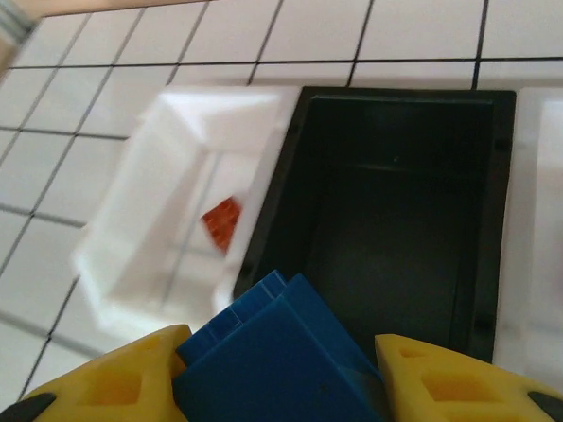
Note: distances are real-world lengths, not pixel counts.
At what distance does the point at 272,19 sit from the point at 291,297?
1.287ft

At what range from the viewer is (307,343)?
0.214 feet

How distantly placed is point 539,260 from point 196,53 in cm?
37.3

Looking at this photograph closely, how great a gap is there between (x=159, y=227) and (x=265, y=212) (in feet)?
0.419

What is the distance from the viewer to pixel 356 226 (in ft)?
0.882

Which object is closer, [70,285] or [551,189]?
[551,189]

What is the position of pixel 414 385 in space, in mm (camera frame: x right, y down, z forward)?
(23, 30, 64)

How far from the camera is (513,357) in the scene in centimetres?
14.6

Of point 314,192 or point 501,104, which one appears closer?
point 501,104

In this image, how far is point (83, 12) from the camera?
536 millimetres

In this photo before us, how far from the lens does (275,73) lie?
14.24 inches

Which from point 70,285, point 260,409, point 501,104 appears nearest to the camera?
point 260,409

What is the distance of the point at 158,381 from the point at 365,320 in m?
0.194

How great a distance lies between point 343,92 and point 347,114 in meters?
0.015

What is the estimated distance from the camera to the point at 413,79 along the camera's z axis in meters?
0.310

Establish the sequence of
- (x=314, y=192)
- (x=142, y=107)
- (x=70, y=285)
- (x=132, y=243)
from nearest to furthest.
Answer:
(x=314, y=192), (x=132, y=243), (x=70, y=285), (x=142, y=107)

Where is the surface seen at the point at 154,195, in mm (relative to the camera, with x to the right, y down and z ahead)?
(-99, -12, 290)

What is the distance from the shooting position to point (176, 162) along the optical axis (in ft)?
1.006

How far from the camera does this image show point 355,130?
24.6 centimetres

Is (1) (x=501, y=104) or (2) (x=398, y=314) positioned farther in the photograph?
(2) (x=398, y=314)

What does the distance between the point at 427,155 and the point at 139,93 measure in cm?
31.8

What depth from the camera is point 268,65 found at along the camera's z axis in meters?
0.369

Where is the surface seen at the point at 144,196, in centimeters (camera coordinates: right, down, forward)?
(-10.3, -1.1, 28.0)
